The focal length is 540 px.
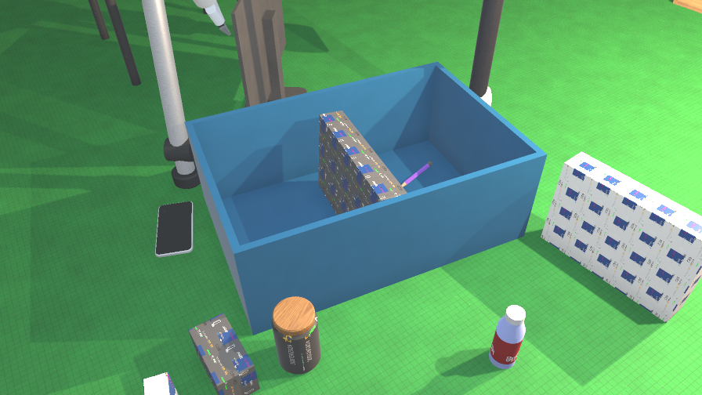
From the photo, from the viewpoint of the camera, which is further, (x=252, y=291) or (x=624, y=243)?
(x=624, y=243)

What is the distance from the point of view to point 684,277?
917mm

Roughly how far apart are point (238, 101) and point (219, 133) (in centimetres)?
46.0

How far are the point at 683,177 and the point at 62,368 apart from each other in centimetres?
139.0

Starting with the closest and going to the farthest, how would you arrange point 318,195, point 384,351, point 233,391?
point 233,391 → point 384,351 → point 318,195

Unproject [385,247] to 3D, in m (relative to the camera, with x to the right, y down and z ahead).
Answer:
(0.063, 0.091, 0.982)

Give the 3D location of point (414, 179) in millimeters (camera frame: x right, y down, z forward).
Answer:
(154, -44, 1298)

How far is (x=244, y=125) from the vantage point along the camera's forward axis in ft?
3.793

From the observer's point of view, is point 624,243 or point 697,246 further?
point 624,243

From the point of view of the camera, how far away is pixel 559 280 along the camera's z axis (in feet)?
3.491

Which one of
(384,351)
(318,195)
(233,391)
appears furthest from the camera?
(318,195)

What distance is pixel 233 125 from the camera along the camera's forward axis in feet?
3.756

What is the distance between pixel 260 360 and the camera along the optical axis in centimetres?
94.3

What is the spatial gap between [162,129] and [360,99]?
1.932 ft

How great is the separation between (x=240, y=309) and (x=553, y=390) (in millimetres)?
570

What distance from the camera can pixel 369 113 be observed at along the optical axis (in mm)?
1277

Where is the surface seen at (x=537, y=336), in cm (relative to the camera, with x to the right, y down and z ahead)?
(33.5, 25.0, 97.1)

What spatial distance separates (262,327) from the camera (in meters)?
0.978

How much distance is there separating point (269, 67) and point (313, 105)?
0.295 m

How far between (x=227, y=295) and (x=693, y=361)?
844 mm

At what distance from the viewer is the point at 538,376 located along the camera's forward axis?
0.912m

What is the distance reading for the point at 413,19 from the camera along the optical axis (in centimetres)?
198.1

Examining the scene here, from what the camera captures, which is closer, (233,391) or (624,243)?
(233,391)
